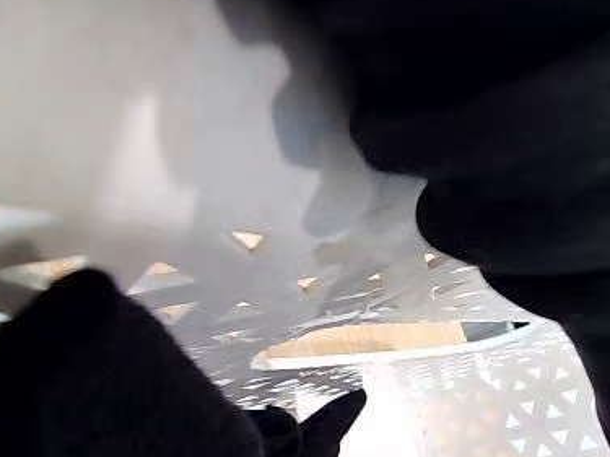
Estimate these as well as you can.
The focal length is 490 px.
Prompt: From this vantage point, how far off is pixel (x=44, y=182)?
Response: about 5.6 centimeters

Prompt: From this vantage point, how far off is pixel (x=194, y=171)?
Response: about 6.4 centimeters

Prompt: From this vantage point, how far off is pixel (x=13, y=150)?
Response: about 5.1 centimeters

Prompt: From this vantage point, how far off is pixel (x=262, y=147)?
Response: about 6.6 centimeters

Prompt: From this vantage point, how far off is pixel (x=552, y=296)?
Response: about 6.3 centimeters

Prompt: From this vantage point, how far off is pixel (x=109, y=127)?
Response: about 5.4 centimeters

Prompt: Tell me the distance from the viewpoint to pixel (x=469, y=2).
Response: about 4.4 centimeters

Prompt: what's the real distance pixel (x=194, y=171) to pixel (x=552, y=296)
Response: about 4.9 centimeters

